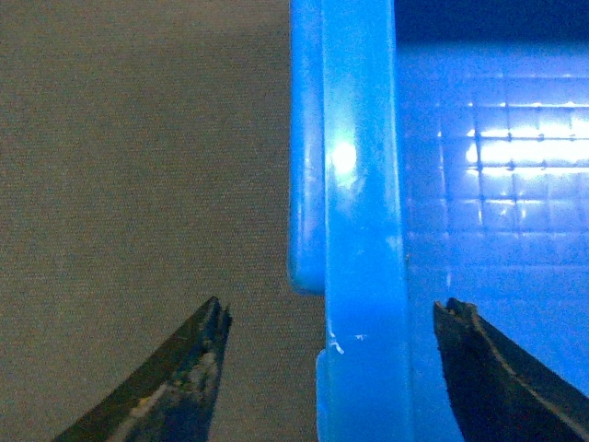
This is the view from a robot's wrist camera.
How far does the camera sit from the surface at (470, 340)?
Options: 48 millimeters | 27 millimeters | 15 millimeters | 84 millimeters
84 millimeters
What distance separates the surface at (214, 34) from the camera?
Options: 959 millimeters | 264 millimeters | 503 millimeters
264 millimeters
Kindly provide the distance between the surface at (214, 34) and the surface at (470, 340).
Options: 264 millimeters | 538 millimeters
264 millimeters
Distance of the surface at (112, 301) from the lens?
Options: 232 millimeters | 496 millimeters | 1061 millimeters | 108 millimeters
232 millimeters
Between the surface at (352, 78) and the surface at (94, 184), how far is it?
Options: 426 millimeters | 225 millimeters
225 millimeters
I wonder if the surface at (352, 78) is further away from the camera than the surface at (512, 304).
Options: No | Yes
No
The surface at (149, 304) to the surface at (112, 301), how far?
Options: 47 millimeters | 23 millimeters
23 millimeters
